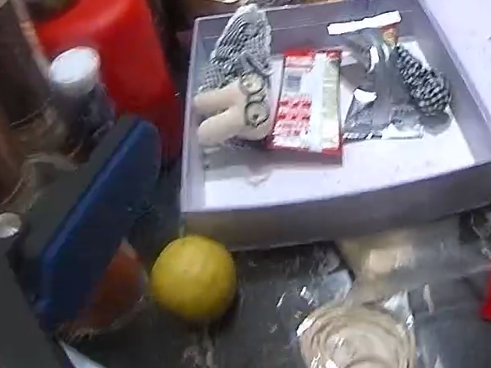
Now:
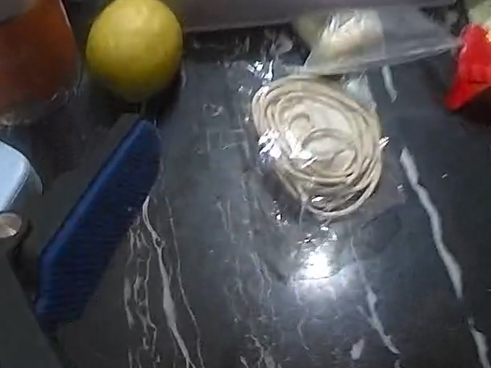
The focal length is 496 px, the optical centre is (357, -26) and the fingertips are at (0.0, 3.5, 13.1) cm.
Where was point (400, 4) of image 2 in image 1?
[439, 217]
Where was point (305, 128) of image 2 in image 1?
[347, 354]
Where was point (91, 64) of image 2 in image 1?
[158, 297]
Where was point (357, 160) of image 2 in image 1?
out of view
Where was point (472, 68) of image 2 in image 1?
out of view
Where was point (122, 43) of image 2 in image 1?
[183, 288]
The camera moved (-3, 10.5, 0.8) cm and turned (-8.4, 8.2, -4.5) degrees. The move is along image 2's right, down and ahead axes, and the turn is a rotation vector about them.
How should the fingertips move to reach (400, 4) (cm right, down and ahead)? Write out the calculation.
In image 1: (439, 217)
Lens distortion: too large to triangulate
Depth by eye ≈ 34.8 cm
Right of the camera = (x - centre x) * depth / focal length = (400 - 357) * 34.8 / 496 = 3.0 cm
Down from the camera = (y - centre y) * depth / focal length = (4 - (-26)) * 34.8 / 496 = 2.1 cm
From the fingertips = (right, down, depth) - fingertips = (3.0, 2.1, 34.8) - (0.0, 3.5, 13.1) = (3.0, -1.4, 21.7) cm
Between the fingers? no
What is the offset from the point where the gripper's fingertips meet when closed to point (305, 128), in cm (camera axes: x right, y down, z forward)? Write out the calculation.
In image 1: (347, 354)
Lens distortion: too large to triangulate
Depth by eye ≈ 24.5 cm
Right of the camera ≈ -2.7 cm
Down from the camera ≈ 7.8 cm
From the fingertips = (right, down, depth) - fingertips = (-2.7, 7.8, 24.5) - (0.0, 3.5, 13.1) = (-2.7, 4.3, 11.4) cm
Between the fingers? no
